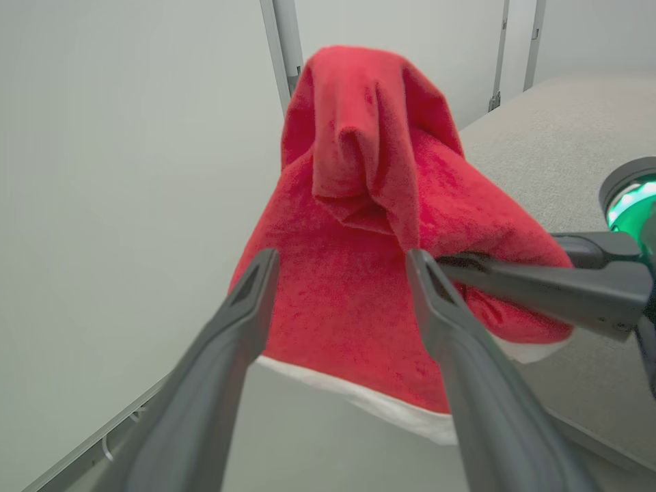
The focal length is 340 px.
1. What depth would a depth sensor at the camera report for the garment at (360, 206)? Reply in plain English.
Its depth is about 12.7 cm.
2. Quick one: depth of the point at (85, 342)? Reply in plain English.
50.6 cm, roughly.
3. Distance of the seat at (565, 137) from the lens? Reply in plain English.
About 51.1 cm.
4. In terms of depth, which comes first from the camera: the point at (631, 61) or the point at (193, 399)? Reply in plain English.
The point at (193, 399) is closest.
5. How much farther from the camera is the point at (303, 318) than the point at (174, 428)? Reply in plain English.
It's 10.5 cm farther away.
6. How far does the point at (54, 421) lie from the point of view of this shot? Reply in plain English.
The depth is 50.6 cm.
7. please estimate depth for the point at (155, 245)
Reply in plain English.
It's 53.7 cm away.
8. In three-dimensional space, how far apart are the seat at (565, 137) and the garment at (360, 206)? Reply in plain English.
~56.3 cm
